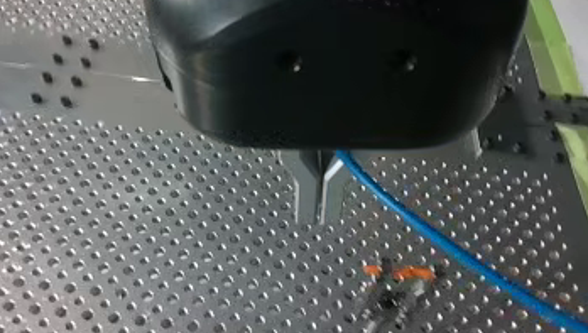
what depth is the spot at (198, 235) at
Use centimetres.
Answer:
Estimated at 43.5 centimetres.
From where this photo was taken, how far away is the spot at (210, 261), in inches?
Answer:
16.6 inches from the camera.
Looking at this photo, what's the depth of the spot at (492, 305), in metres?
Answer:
Depth: 0.422 metres.
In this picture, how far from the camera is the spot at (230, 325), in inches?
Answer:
Somewhere near 15.3 inches.
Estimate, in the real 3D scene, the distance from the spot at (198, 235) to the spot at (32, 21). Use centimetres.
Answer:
Estimated: 34.5 centimetres.
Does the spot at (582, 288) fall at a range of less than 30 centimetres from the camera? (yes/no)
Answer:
No.
